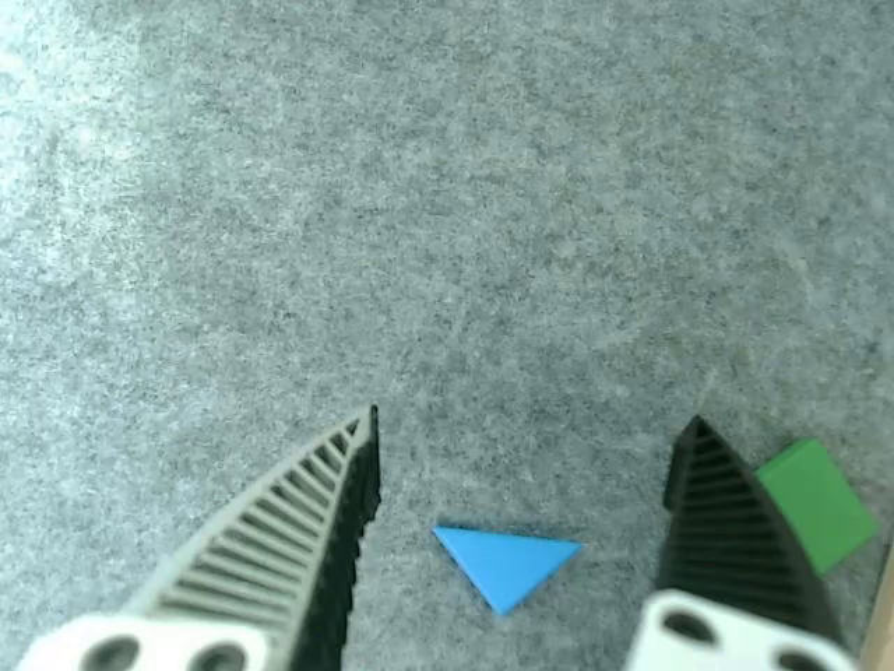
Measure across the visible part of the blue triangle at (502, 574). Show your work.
Real size ~ 2.2 cm
Endpoints: (498, 612), (507, 535)
Size in the image = sqrt((507 - 498)**2 + (612 - 535)**2) = 78 px
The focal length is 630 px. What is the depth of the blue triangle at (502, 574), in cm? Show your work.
Depth = focal length * real size / size in the image = 630 * 2.2 / 78 = 17.8 cm
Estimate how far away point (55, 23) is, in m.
0.19
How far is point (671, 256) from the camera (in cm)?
19.6
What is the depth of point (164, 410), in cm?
18.5
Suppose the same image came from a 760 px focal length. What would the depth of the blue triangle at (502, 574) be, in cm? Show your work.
Depth = focal length * real size / size in the image = 760 * 2.2 / 78 = 21.4 cm
